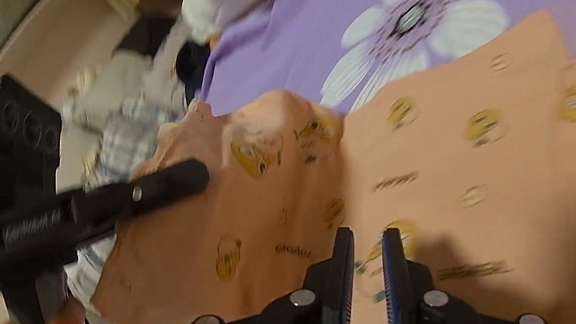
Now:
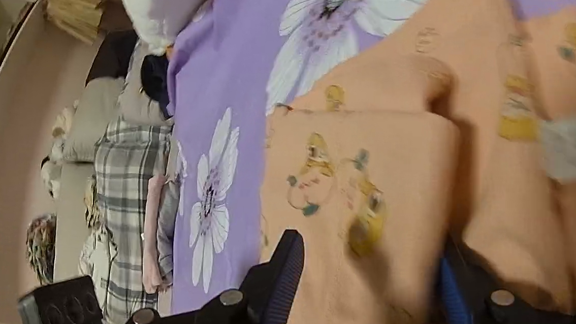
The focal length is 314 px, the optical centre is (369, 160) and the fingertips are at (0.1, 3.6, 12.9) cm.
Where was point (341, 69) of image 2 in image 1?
[410, 79]
